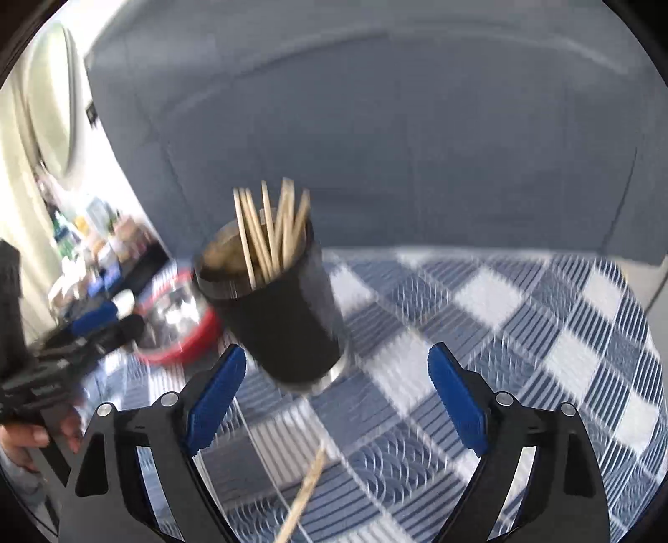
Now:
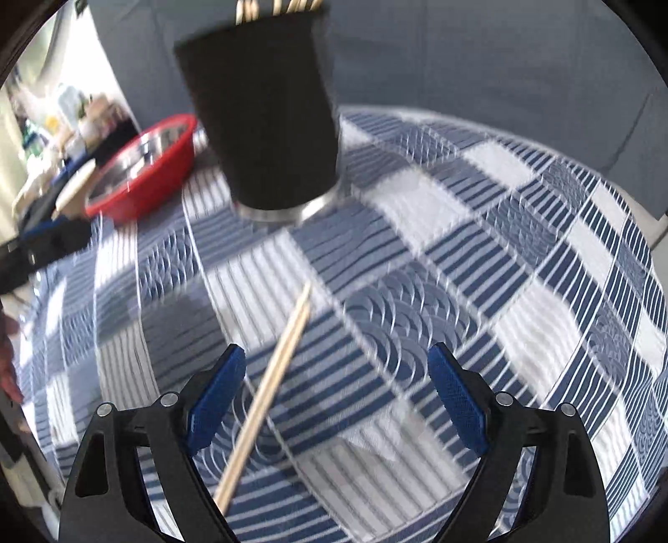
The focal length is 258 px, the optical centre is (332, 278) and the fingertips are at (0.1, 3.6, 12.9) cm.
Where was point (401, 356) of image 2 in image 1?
[385, 489]
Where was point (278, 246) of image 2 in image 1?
[300, 411]
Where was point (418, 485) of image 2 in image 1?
out of view
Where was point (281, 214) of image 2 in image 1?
[300, 387]
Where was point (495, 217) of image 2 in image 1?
[475, 366]
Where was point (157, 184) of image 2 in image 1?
[197, 346]
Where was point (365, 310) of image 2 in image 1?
[361, 462]
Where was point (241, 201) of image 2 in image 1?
[269, 375]
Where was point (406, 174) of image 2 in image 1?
[400, 339]
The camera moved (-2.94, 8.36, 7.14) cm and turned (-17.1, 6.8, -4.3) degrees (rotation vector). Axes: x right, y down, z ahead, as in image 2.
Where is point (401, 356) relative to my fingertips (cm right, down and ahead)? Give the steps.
Match in image 1: (385, 489)
Lens distortion: too large to triangulate
Estimated depth ≈ 14.6 cm
Right of the camera ≈ 4.1 cm
Down from the camera ≈ 4.6 cm
Offset = (right, down, depth) − fingertips = (4.1, 4.6, 14.6) − (0.1, 3.6, 12.9) = (4.0, 1.0, 1.7) cm
If I closed now, would that point be between the fingertips? maybe
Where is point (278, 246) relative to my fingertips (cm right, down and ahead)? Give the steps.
Match in image 1: (300, 411)
Lens distortion: too large to triangulate
Estimated depth ≈ 19.5 cm
Right of the camera = (x − centre x) × depth / focal length = (278 − 332) × 19.5 / 258 = -4.1 cm
Down from the camera = (y − centre y) × depth / focal length = (246 − 278) × 19.5 / 258 = -2.4 cm
Offset = (right, down, depth) − fingertips = (-4.1, -2.4, 19.5) − (0.1, 3.6, 12.9) = (-4.2, -6.0, 6.6) cm
If I closed now, would that point be between the fingertips? no
